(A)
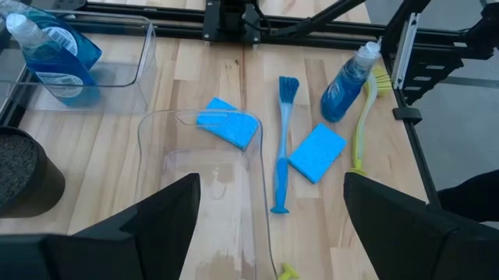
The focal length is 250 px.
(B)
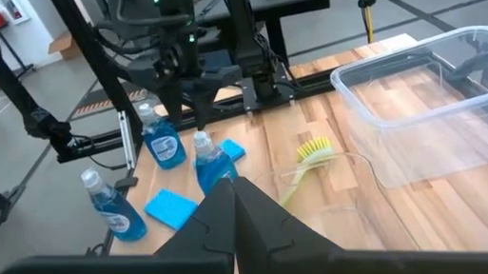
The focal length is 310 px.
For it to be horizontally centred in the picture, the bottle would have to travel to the right.
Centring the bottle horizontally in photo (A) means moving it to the left.
